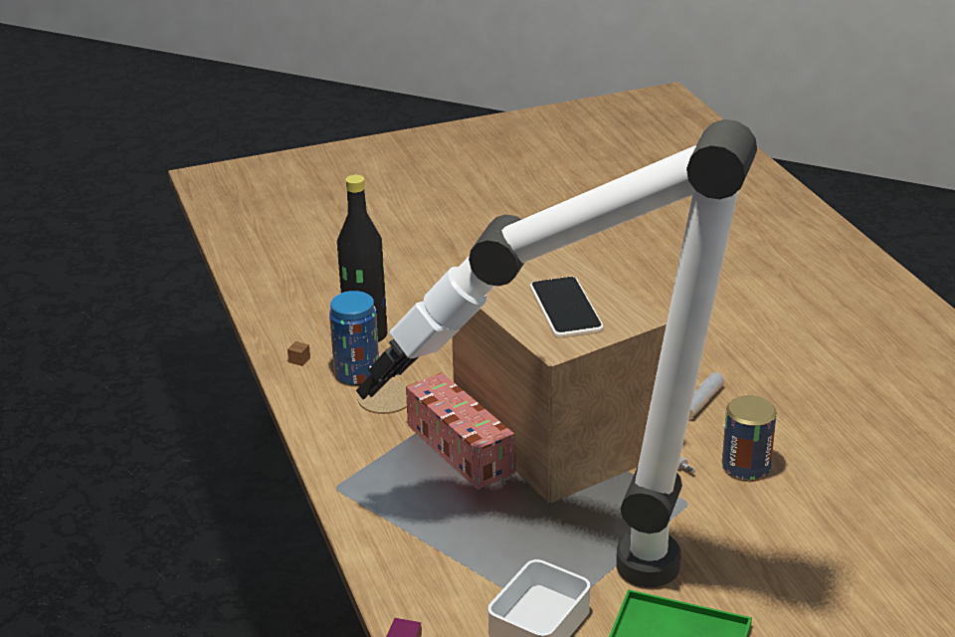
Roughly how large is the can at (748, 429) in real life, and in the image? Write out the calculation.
Actual size ≈ 12.5 cm
Opposite edges: (744, 479), (752, 395)
Size in pixels = √((752 − 744)² + (479 − 395)²) = 84 px
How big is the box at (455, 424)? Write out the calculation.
Actual size ≈ 21.5 cm
Opposite edges: (412, 384), (509, 474)
Size in pixels = √((509 − 412)² + (474 − 384)²) = 132 px
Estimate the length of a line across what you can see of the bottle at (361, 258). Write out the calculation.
Actual size ≈ 7.5 cm
Opposite edges: (338, 260), (382, 257)
Size in pixels = √((382 − 338)² + (260 − 257)²) = 44 px
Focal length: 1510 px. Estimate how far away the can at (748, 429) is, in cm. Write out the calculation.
Distance from the camera = focal length × actual size / size in pixels = 1510 × 12.5 / 84 = 224.7 cm
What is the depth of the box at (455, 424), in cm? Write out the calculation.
Distance from the camera = focal length × actual size / size in pixels = 1510 × 21.5 / 132 = 245.9 cm
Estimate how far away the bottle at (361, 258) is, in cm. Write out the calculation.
Distance from the camera = focal length × actual size / size in pixels = 1510 × 7.5 / 44 = 257.4 cm
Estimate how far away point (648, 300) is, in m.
2.713
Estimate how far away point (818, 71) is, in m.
4.554
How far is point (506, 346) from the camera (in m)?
2.201
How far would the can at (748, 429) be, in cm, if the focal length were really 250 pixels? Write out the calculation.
Distance from the camera = focal length × actual size / size in pixels = 250 × 12.5 / 84 = 37.2 cm
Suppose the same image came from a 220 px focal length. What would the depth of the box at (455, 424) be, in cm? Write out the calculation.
Distance from the camera = focal length × actual size / size in pixels = 220 × 21.5 / 132 = 35.8 cm
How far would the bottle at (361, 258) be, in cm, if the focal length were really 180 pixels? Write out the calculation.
Distance from the camera = focal length × actual size / size in pixels = 180 × 7.5 / 44 = 30.7 cm
